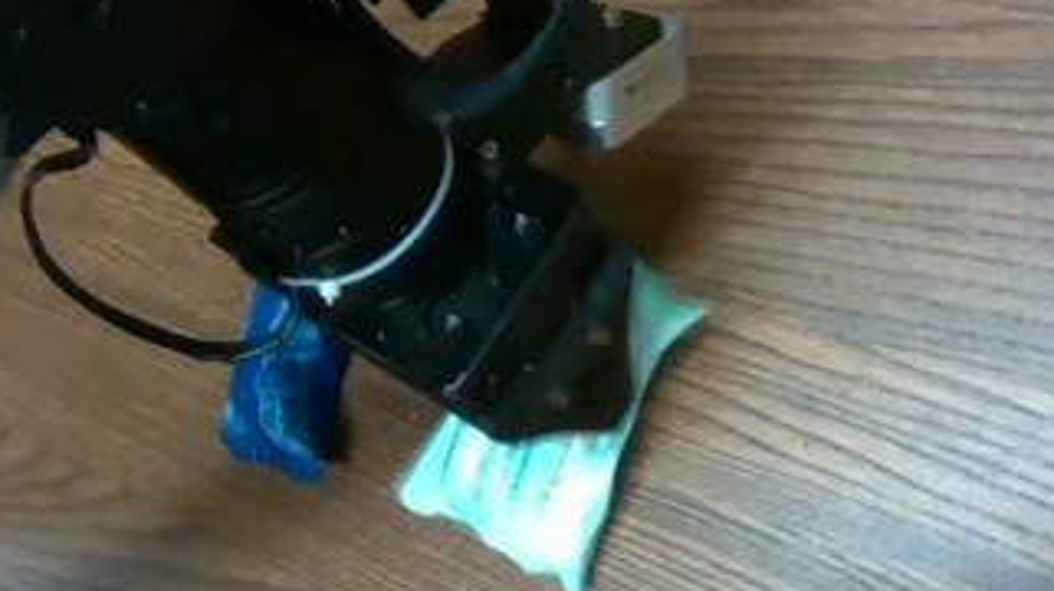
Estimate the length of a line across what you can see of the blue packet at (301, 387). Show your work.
True size ~ 4.5 cm
Opposite edges: (235, 371), (341, 397)
Size in the image = sqrt((341 - 235)**2 + (397 - 371)**2) = 109 px
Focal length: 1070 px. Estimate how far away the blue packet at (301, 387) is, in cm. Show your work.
Distance = focal length * true size / size in the image = 1070 * 4.5 / 109 = 44.2 cm
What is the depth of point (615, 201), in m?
0.419
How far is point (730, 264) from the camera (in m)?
0.393
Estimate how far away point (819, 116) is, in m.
0.386
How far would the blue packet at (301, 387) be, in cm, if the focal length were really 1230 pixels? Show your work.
Distance = focal length * true size / size in the image = 1230 * 4.5 / 109 = 50.8 cm
